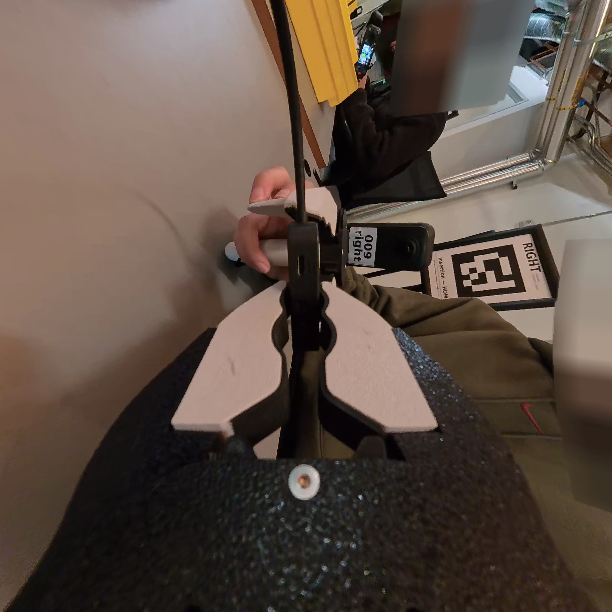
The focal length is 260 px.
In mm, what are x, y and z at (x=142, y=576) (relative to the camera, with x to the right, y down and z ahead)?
(-25, 41, 38)

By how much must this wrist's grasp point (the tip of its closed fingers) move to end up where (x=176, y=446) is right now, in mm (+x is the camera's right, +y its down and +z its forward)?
(-29, 43, -85)

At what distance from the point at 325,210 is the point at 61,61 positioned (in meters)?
0.184

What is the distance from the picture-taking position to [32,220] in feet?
0.443

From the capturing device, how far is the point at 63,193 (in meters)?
0.149

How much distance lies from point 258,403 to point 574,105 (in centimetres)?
415.7

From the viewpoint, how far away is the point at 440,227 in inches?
134.87

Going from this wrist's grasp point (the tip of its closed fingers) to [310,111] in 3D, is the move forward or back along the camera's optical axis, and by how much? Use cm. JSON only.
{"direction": "forward", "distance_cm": 43.3}

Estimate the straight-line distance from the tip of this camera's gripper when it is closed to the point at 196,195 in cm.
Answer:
17.3

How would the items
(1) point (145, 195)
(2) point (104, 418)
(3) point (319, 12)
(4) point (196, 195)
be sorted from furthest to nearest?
(3) point (319, 12), (4) point (196, 195), (1) point (145, 195), (2) point (104, 418)

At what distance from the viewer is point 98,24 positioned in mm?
181

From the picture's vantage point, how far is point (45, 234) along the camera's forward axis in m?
0.139

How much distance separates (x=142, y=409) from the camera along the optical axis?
0.066 meters

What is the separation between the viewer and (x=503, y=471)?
0.054m

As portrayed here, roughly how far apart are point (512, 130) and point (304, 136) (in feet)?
13.640

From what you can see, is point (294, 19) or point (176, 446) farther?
point (294, 19)

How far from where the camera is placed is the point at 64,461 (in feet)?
0.435

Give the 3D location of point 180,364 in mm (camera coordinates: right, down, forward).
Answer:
(-38, 18, 79)

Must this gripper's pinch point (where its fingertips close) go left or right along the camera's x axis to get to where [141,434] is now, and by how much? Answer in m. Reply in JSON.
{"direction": "left", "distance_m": 0.038}

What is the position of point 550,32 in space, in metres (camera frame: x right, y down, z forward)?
(2.751, -3.078, 2.895)

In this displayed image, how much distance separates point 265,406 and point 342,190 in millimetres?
1197

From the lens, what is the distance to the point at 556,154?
2.934 meters

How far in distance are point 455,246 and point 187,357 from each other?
2.918ft

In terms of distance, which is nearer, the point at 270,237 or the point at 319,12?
the point at 270,237

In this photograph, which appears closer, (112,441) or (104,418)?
(112,441)

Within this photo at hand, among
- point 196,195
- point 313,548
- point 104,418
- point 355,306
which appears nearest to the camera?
point 313,548

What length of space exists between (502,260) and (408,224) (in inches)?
25.75
